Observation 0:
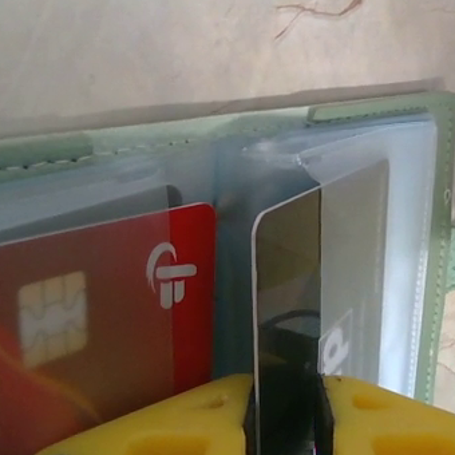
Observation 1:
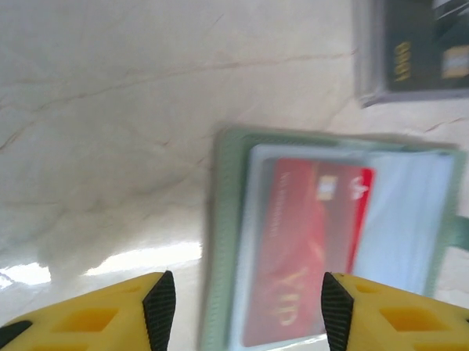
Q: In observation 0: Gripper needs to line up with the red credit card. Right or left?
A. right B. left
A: B.
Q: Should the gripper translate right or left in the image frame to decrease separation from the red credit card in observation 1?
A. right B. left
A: A.
